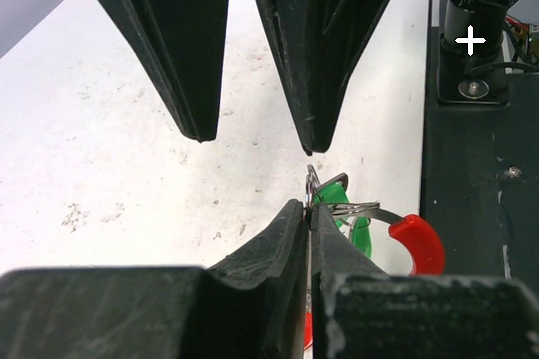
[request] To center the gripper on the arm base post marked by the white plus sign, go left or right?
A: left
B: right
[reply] B
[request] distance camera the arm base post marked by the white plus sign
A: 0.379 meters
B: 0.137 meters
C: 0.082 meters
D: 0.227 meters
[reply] A
